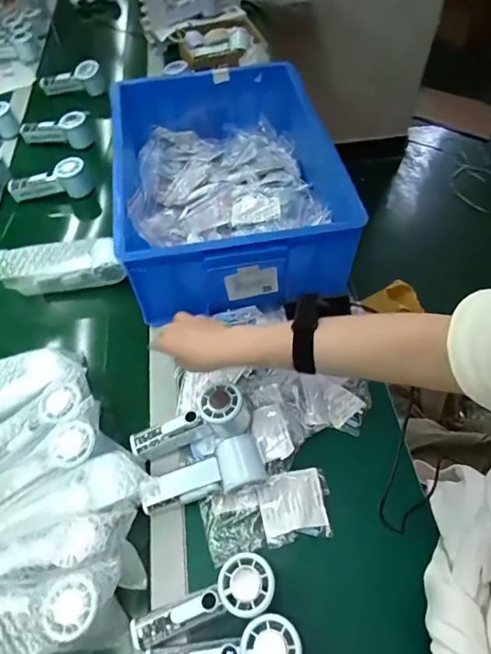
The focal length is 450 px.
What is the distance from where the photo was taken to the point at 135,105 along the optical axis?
868 mm

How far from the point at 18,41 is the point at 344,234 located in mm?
1160

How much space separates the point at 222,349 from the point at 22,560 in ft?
1.020

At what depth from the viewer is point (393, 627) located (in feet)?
1.671

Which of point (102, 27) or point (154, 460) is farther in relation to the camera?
point (102, 27)

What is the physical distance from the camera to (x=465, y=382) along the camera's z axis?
0.964 feet

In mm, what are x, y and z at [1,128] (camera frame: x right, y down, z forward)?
(-552, -448, 1019)

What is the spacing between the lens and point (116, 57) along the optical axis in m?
1.420

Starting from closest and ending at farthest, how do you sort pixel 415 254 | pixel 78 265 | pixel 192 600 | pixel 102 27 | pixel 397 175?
pixel 192 600 < pixel 78 265 < pixel 102 27 < pixel 415 254 < pixel 397 175

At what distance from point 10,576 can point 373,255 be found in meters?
1.431

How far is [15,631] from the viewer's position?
453 mm

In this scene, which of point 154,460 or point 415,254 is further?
point 415,254

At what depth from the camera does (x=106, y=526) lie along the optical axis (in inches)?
19.61

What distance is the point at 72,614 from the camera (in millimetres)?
458

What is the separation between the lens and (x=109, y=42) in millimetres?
1394

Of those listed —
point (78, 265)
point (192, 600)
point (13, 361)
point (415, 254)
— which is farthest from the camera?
point (415, 254)

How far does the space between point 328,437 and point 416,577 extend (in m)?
0.187

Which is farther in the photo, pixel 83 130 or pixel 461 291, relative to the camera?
pixel 461 291

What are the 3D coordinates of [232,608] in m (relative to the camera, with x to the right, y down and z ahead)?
(-0.013, 0.284, 0.454)

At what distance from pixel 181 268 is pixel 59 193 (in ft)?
1.430

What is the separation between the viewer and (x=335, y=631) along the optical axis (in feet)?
1.644

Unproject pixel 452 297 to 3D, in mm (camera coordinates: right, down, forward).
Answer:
(790, -114, 1721)

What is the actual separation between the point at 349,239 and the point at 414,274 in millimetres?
1150
